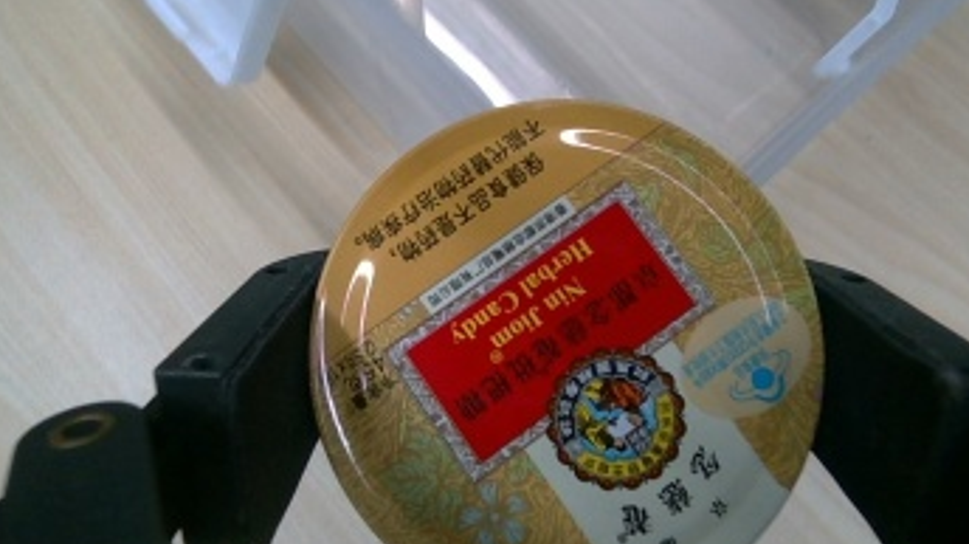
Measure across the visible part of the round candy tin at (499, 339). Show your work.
Actual size ≈ 6.0 cm
Opposite edges: (314, 339), (821, 339)
Size in pixels = 821 - 314 = 507 px
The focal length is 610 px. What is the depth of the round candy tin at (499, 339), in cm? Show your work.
Depth = focal length × actual size / size in pixels = 610 × 6.0 / 507 = 7.2 cm
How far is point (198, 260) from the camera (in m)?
0.226
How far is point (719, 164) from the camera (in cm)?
7.4
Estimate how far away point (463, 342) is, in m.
0.071
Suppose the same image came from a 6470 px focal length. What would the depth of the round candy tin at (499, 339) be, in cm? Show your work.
Depth = focal length × actual size / size in pixels = 6470 × 6.0 / 507 = 76.6 cm
